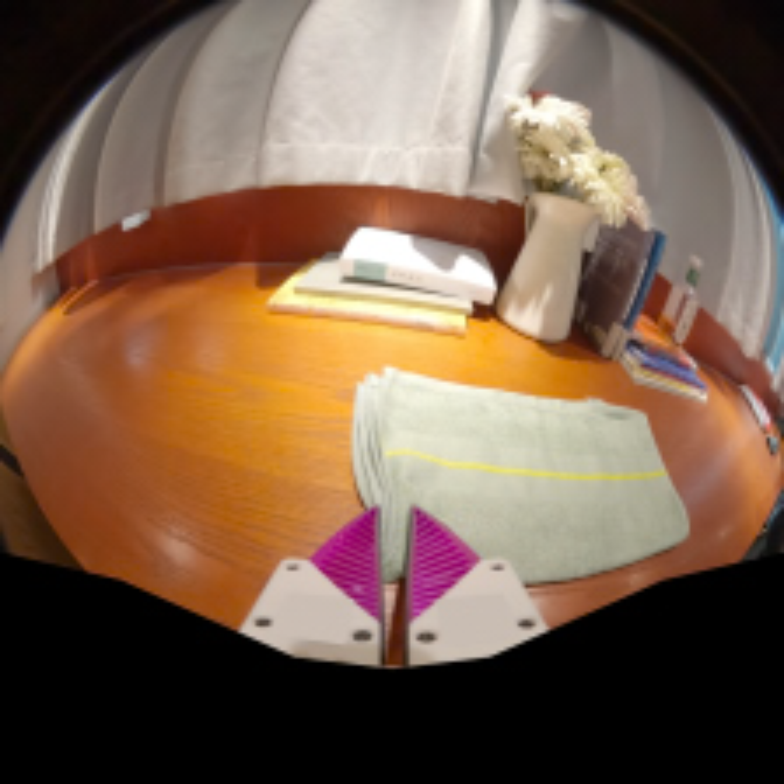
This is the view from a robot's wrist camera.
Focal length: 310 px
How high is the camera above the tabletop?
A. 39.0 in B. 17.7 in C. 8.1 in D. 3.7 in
C

